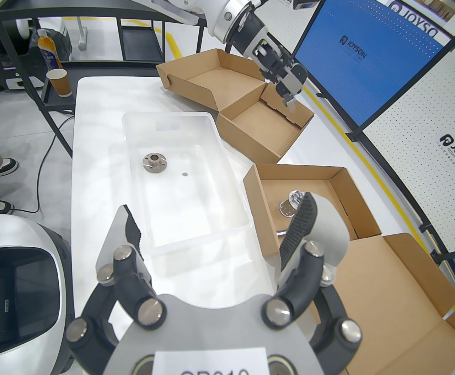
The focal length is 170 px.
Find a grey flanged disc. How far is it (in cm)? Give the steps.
Pixel: (155, 164)
Opposite edges: (142, 162), (166, 162)
Size in the image = 166 − 142 = 24 px
True size ≈ 5.3 cm
Depth = focal length × true size / size in the image = 170 × 5.3 / 24 = 37.5 cm
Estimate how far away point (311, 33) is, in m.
1.552
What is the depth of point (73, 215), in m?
0.304
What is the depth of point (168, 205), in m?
0.364
